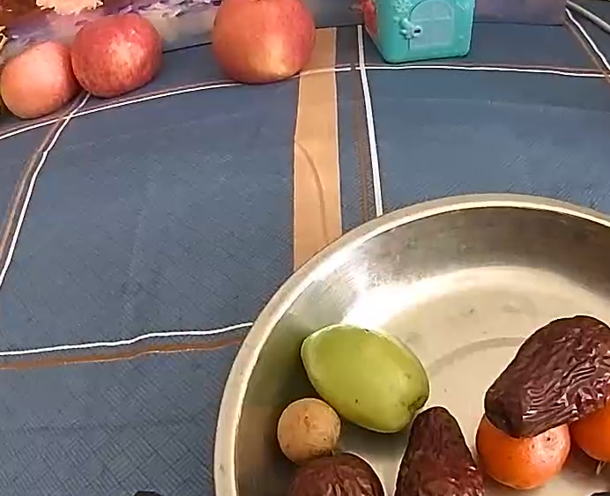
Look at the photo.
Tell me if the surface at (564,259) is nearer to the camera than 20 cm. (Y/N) N
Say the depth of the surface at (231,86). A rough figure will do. 39 cm
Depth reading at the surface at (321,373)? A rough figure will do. 20 cm
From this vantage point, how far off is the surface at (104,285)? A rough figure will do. 28 cm
